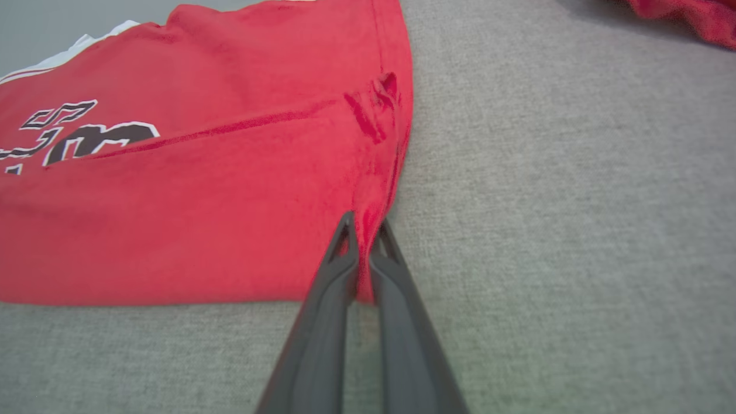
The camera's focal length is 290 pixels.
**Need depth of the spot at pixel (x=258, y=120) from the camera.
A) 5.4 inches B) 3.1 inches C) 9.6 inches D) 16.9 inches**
A

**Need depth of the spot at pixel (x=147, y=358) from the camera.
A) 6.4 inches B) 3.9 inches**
B

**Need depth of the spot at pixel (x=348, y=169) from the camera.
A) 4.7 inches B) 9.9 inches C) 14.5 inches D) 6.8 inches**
A

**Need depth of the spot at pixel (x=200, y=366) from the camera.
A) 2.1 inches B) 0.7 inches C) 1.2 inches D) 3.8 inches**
D

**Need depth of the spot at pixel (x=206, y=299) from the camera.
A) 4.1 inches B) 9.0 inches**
A

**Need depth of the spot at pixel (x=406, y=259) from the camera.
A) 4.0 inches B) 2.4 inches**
A

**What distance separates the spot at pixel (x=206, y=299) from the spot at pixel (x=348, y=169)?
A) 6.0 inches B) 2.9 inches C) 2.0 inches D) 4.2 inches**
B

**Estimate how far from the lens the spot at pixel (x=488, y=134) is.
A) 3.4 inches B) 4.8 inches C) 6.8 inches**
B

